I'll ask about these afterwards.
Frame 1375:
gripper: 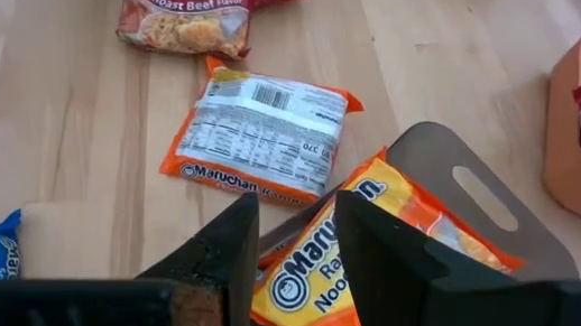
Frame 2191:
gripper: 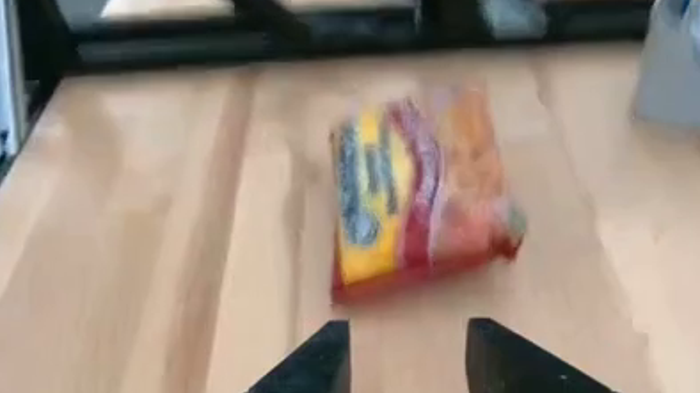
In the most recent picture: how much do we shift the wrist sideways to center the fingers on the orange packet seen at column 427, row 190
Right 3 cm.

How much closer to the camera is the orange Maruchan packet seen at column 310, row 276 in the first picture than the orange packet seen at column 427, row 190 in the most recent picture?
11 cm.

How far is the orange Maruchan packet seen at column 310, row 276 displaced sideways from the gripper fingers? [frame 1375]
Right 2 cm.

